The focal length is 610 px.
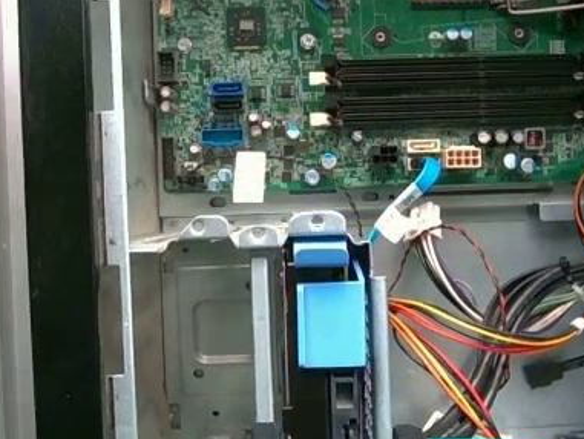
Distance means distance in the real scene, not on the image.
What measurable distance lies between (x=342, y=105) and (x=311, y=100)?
0.055 ft

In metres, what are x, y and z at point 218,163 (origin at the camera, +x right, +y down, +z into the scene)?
(-0.039, -0.030, 0.321)

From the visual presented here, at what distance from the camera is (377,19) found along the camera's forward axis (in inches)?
12.60

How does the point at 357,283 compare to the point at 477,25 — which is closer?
the point at 357,283

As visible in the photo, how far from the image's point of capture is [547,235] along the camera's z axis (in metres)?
0.336

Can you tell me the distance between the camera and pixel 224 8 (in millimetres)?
320

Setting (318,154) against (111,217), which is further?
(318,154)

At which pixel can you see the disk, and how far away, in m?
(328, 326), 0.185 m

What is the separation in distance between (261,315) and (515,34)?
0.736 feet

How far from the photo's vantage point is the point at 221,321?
0.338 metres

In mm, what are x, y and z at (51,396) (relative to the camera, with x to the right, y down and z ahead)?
(-67, 49, 168)

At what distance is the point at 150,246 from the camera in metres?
0.188

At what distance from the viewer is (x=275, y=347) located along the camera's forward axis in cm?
19.4

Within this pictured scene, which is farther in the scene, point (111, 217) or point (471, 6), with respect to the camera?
point (471, 6)

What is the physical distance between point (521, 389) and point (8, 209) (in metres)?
0.307

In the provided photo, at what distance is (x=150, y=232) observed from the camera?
12.00 inches

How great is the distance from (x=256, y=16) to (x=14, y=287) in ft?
0.663

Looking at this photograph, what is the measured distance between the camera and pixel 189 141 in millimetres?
321
